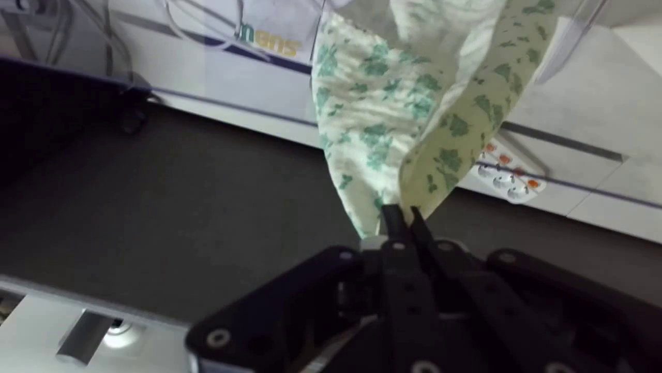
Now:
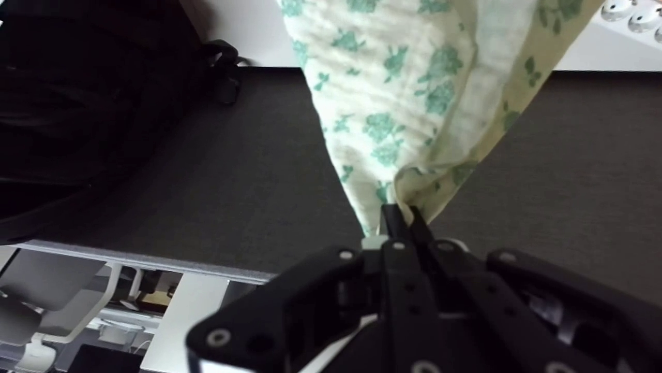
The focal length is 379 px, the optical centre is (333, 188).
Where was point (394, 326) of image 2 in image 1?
on the gripper
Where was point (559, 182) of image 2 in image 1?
hidden
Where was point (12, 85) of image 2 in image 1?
out of view
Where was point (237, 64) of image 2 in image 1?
[147, 99]
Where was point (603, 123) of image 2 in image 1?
[438, 222]
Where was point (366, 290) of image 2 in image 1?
on the gripper
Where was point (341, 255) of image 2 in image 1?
on the gripper
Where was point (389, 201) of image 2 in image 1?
moved
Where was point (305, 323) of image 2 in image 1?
on the gripper
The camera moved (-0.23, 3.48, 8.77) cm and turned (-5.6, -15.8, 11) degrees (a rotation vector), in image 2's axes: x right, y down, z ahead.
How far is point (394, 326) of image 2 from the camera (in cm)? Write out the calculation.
In image 1: it moves with the camera, so can't triangulate
Estimated depth: about 8.2 cm
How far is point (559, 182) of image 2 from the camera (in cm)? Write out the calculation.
In image 1: hidden, so can't triangulate
Estimated depth: about 51.7 cm
